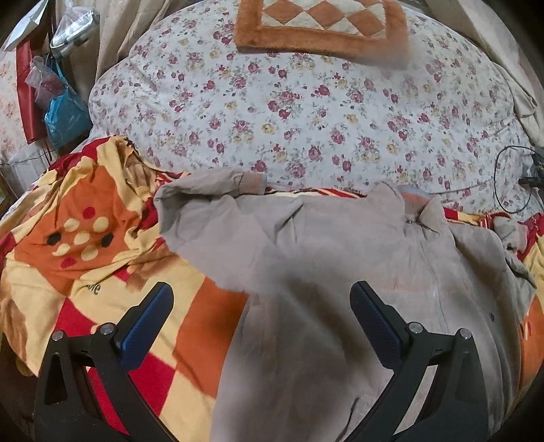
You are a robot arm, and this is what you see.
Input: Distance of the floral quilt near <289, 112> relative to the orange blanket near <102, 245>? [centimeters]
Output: It's about 44.5 centimeters.
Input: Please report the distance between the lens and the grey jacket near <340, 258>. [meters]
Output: It's about 0.251 meters away.
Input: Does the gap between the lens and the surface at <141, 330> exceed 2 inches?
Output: yep
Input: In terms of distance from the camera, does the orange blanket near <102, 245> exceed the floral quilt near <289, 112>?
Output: nope
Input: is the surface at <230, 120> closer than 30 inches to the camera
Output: yep
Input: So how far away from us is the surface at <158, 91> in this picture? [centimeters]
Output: That's 42.7 centimeters.
